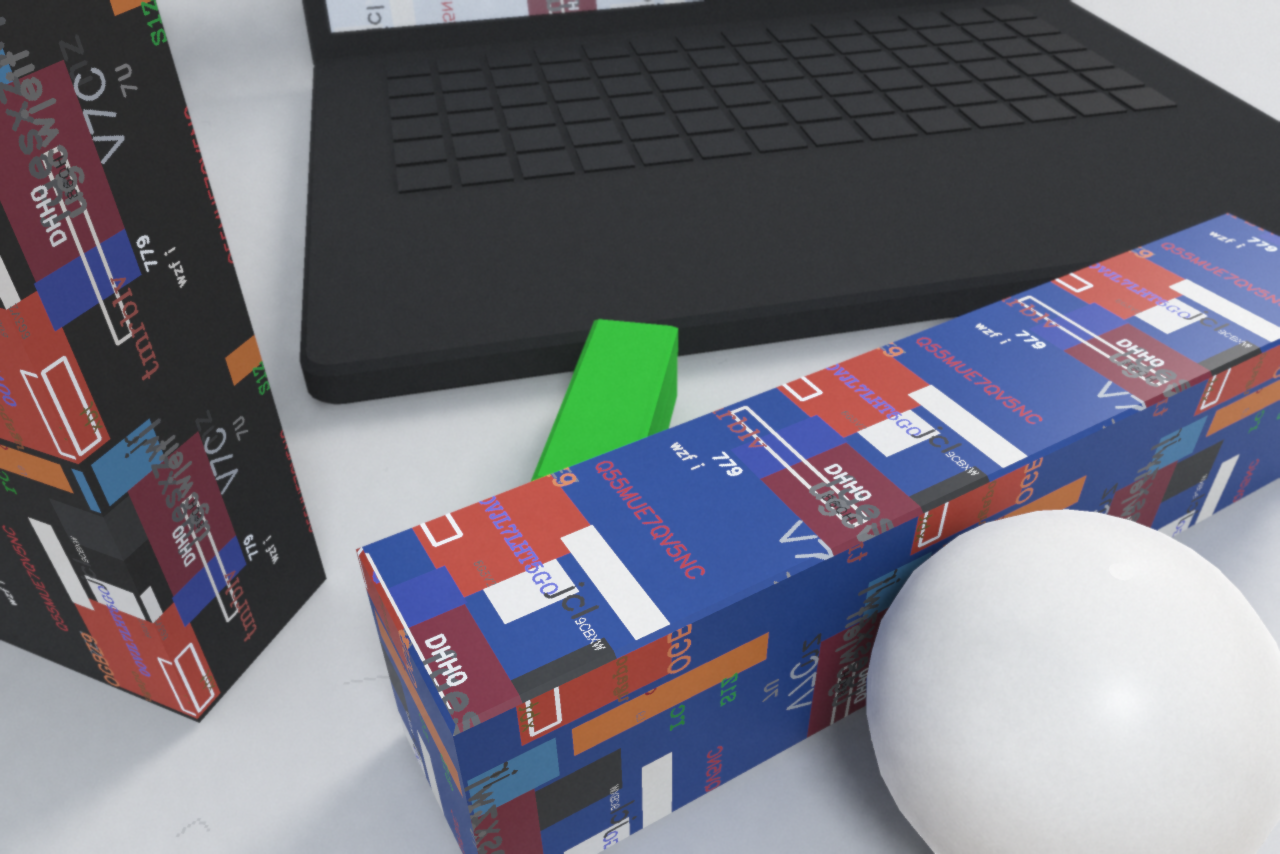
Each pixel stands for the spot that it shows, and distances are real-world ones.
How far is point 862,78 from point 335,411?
0.777 ft

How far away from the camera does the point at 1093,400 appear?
7.01 inches

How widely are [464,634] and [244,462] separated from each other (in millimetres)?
62

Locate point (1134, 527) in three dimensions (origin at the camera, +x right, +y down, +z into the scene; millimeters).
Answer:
(68, 14, 145)

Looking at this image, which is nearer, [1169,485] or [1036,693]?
[1036,693]

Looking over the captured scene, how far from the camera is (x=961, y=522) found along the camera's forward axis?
0.166 metres

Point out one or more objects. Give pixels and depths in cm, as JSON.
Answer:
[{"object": "ball", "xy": [1076, 695], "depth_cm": 12.6}]

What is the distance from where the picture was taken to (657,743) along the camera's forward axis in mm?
156

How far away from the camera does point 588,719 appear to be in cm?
14.3

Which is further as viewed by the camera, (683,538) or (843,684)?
(843,684)

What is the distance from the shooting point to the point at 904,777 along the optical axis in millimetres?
143

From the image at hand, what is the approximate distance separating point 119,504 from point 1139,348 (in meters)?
0.173

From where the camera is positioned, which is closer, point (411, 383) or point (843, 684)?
point (843, 684)

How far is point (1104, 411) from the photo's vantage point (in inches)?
6.92

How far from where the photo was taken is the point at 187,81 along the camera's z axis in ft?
1.387

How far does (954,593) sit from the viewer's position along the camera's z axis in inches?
5.57

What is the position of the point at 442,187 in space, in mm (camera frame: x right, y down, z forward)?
(-60, -73, 319)

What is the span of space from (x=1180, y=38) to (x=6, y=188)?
462 mm
